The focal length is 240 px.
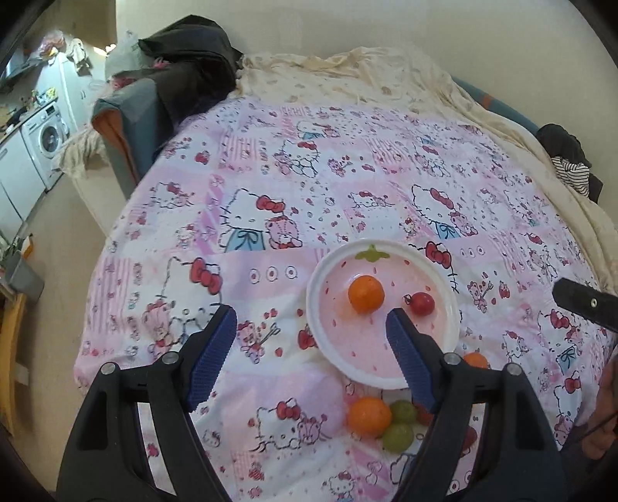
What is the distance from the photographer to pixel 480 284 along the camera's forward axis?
297mm

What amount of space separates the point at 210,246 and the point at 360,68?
4.262 feet

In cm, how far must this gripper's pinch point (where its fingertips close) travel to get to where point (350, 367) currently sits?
12.8

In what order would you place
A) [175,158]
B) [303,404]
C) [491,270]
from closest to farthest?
[303,404], [491,270], [175,158]

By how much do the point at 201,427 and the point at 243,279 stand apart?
17.3 cm

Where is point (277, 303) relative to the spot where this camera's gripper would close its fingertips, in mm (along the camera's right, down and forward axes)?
(-37, 29, 135)

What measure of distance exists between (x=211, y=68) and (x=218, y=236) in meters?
0.932

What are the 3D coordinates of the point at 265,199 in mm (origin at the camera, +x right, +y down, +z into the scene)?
(-71, -76, 366)

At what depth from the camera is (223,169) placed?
1.256 ft

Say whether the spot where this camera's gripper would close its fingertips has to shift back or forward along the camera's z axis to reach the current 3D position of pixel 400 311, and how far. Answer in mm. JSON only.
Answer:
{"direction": "back", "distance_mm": 23}

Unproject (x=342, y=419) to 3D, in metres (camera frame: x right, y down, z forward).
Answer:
(0.032, 0.172, 0.192)

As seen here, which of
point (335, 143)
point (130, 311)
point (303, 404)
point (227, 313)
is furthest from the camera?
point (335, 143)

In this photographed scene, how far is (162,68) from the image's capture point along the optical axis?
0.417 metres

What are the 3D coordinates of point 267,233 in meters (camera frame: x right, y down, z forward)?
(-0.055, -0.019, 0.306)

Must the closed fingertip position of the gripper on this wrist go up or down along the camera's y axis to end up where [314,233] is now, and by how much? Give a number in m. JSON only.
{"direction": "up", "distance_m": 0.055}

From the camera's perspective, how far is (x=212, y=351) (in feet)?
0.264

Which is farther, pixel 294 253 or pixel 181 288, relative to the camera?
pixel 294 253

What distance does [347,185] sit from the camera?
41.9 cm

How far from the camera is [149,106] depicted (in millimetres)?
340

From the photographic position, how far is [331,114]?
65.9 centimetres

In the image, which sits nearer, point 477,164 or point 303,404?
point 303,404

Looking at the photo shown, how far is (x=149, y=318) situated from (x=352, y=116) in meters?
0.727

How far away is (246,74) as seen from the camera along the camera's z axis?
2.983ft

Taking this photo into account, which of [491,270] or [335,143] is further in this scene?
[335,143]

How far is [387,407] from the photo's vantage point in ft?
0.602

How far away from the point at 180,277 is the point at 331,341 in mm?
186

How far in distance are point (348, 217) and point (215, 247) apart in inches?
7.80
